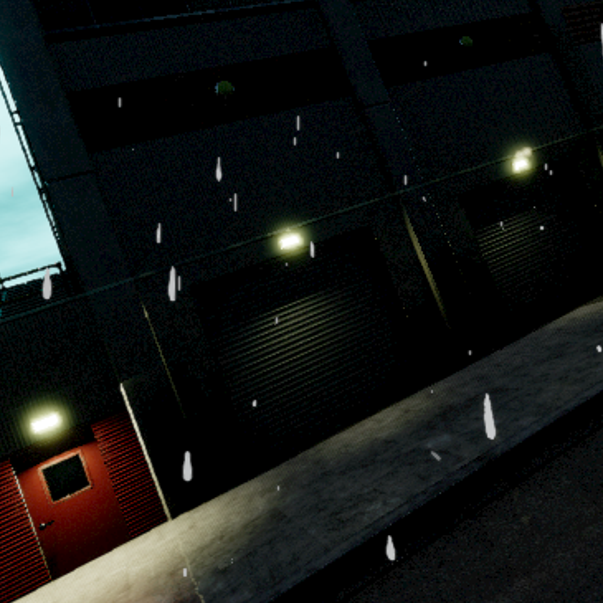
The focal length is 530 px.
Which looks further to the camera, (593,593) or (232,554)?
(232,554)

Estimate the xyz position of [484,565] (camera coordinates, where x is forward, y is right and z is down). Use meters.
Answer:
(5.79, 1.97, 2.80)

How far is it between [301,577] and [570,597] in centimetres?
303

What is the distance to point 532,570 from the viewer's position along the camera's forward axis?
212 inches

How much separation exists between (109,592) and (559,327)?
11710mm

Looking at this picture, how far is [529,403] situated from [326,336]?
537 centimetres

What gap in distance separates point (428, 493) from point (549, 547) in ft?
6.35

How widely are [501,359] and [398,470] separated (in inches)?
223

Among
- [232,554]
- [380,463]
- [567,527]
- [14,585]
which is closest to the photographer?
[567,527]

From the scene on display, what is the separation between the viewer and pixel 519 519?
6.36m

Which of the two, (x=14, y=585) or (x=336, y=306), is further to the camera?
(x=336, y=306)

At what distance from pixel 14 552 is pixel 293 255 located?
831 centimetres

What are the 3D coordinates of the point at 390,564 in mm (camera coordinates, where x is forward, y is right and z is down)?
(6479, 1072, 3092)

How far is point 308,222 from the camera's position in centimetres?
1289

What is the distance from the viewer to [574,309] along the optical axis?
15321 millimetres

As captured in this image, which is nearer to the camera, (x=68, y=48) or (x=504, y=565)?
(x=504, y=565)

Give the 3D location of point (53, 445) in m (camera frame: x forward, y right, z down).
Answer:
(10.91, -4.88, 2.80)

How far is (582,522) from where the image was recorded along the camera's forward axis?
19.0 ft

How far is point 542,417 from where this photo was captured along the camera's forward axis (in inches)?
327

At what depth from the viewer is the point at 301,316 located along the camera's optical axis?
13155 mm

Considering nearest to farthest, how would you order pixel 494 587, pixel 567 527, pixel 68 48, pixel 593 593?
pixel 593 593 → pixel 494 587 → pixel 567 527 → pixel 68 48

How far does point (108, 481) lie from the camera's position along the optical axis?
11.1 meters

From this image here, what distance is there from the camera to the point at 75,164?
11393 millimetres
